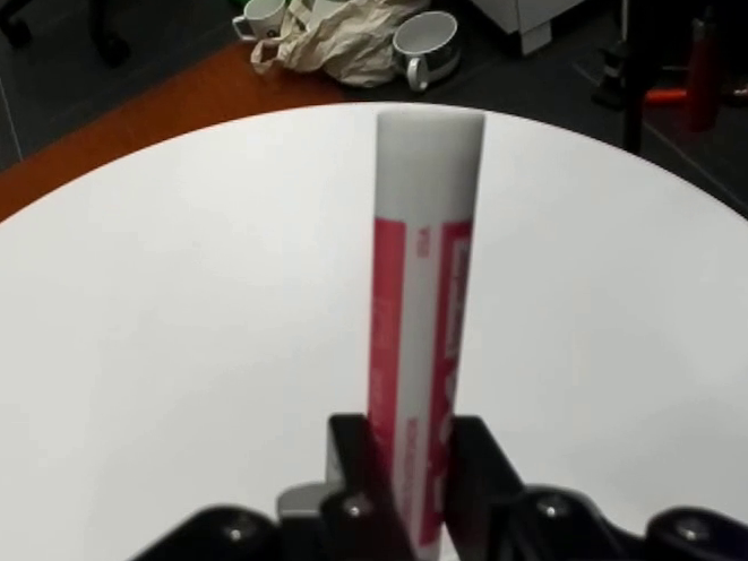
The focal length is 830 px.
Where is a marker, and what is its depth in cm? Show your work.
Position in the image: (423, 299)
Endpoints: (371, 327), (460, 336)
Span in the image = sqrt((460 - 371)^2 + (336 - 327)^2) = 89 px
Physical span ≈ 1.6 cm
Depth = focal length * physical span / span in the image = 830 * 1.6 / 89 = 14.9 cm
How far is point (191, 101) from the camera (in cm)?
171.4
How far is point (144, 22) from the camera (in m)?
1.94
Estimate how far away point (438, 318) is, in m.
0.15
